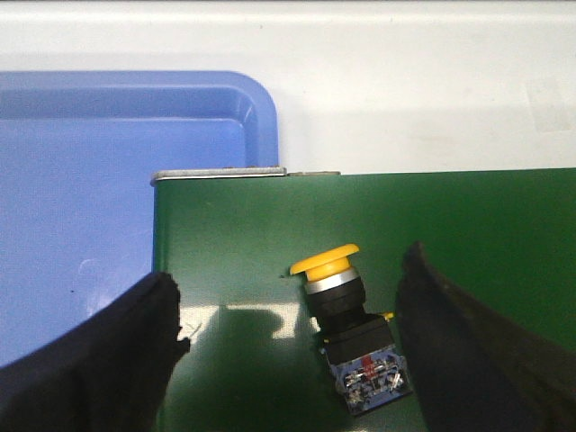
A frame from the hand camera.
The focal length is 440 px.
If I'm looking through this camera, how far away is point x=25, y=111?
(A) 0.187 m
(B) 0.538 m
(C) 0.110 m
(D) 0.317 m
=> D
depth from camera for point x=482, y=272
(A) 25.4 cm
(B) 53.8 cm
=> A
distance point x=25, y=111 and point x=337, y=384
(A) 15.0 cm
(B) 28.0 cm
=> B
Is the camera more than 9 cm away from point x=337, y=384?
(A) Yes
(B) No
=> A
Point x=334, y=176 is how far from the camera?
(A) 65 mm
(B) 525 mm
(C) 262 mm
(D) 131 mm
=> C
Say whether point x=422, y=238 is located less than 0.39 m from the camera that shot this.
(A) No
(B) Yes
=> B
